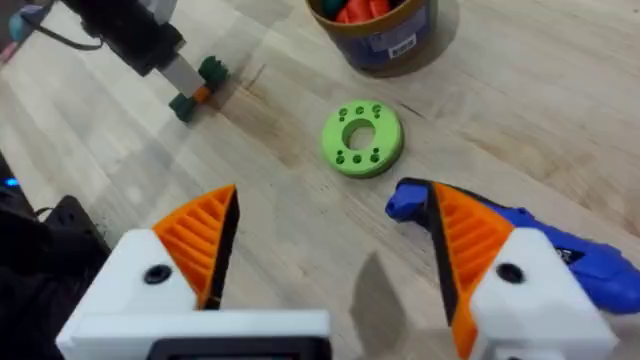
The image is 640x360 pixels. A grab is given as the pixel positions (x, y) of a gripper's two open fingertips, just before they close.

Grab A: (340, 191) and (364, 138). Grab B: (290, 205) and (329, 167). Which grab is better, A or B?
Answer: A

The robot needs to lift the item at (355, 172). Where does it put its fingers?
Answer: [[364, 140], [404, 112]]

